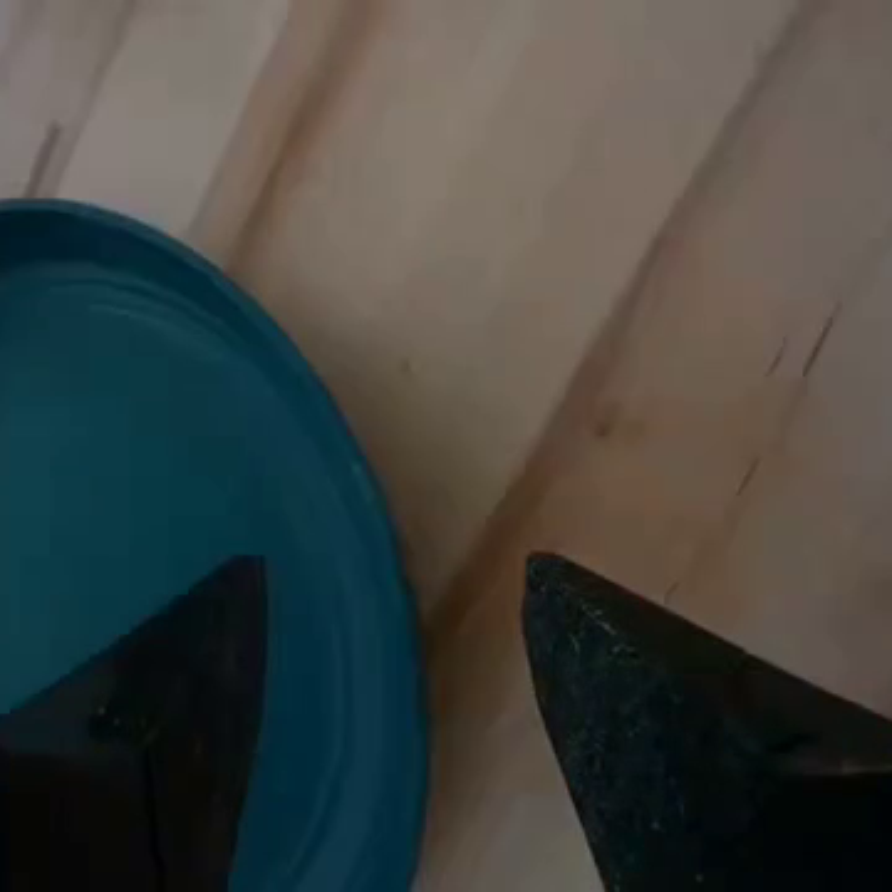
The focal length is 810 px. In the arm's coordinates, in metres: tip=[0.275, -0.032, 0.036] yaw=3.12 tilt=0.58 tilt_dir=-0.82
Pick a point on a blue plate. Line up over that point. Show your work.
Blue plate: at (55, 432)
Going straight down, the gripper lands at: (505, 561)
Offset right in the image ~ -0.108 m
Offset up in the image ~ 0.029 m
Image right, in the arm's axes = (cos(yaw), sin(yaw)) = (cos(3.12), sin(3.12)) = (-1.000, 0.022)
Image up, in the arm's axes = (-sin(yaw), cos(yaw)) = (-0.022, -1.000)
Move = offset right * image right + offset up * image up = -0.108 * (-1.000, 0.022) + 0.029 * (-0.022, -1.000) = (0.107, -0.031) m
Goal = tip + move = (0.275, -0.032) + (0.107, -0.031) = (0.382, -0.063) m
Length of the move = sqrt(0.107**2 + (-0.031)**2) = 0.111 m
Lined up before moving (within 0.02 m)? 0.111 >= 0.02, so no
